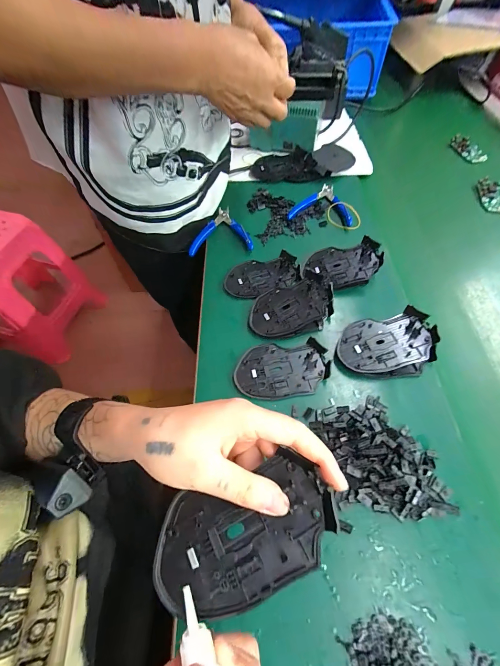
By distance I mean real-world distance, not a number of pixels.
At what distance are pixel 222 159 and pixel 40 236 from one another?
0.871 metres

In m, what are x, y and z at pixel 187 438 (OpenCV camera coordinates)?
(-0.041, 0.069, 0.187)

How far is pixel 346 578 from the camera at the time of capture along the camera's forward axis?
254 mm

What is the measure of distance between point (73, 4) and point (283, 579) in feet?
1.514

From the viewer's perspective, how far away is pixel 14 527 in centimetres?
21.3

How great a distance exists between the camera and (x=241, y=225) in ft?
1.684

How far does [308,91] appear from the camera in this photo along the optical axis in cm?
57.7

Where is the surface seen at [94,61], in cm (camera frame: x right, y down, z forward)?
(-15.5, -27.1, 28.4)

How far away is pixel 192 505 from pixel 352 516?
0.567ft

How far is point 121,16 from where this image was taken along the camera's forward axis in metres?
0.262

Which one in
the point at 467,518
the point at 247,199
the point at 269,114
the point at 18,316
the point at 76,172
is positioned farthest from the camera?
the point at 18,316

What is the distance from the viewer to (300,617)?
0.242m

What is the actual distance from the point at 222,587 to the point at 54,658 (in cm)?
22.1

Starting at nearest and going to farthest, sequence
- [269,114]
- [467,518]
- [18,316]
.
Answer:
[467,518]
[269,114]
[18,316]

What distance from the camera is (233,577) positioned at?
0.562 feet

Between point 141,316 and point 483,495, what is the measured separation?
1.363m

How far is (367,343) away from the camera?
0.358 m

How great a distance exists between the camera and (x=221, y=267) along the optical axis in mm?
465

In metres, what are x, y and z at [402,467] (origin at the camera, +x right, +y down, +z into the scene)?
(0.152, 0.134, 0.283)

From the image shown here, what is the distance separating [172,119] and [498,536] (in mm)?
582

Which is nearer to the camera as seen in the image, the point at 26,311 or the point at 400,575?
the point at 400,575

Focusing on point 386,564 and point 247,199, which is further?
point 247,199

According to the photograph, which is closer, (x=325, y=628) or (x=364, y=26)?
(x=325, y=628)
